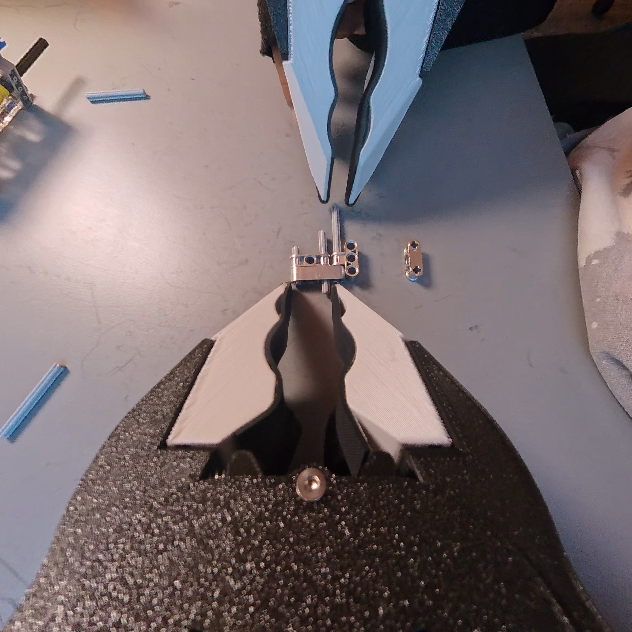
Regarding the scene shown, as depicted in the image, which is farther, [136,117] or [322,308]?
[136,117]

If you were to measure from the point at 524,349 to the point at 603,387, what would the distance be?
0.045 metres

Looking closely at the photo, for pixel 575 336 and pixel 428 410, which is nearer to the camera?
pixel 428 410

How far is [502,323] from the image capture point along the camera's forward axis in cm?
15.3

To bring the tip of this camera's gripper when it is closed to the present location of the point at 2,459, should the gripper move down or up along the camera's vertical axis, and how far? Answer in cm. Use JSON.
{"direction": "down", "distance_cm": 8.4}

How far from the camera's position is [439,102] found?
0.197 meters

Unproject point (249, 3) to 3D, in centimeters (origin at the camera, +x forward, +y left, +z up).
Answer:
(21.9, 5.5, 25.8)

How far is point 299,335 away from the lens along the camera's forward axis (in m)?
0.149

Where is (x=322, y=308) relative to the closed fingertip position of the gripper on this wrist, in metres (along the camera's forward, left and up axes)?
(0.001, -0.004, -0.010)

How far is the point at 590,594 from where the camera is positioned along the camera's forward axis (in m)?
0.120

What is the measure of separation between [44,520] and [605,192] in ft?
1.154

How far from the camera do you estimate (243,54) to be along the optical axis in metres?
0.204

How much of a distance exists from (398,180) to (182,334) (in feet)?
0.548

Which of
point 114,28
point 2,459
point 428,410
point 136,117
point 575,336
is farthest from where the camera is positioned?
point 114,28

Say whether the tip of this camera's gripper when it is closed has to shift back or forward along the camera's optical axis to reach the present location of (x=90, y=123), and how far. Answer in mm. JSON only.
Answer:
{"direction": "forward", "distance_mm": 31}

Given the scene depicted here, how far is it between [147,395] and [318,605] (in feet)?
0.218

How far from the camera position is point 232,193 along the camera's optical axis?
0.172 m

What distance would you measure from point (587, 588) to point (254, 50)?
0.381 metres

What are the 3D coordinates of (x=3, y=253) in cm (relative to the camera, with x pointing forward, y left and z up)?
(15.6, 18.5, 3.7)

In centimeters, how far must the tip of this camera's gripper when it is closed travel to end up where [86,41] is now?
26.8

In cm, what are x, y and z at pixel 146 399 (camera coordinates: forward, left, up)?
(7.4, 4.7, -2.3)

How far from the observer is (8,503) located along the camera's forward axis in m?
0.123

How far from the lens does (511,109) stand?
19.6 cm

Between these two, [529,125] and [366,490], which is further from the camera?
[529,125]

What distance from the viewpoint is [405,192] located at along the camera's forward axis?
6.91 inches

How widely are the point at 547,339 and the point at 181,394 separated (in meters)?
0.187

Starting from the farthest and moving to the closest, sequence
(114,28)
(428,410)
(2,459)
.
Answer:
(114,28), (2,459), (428,410)
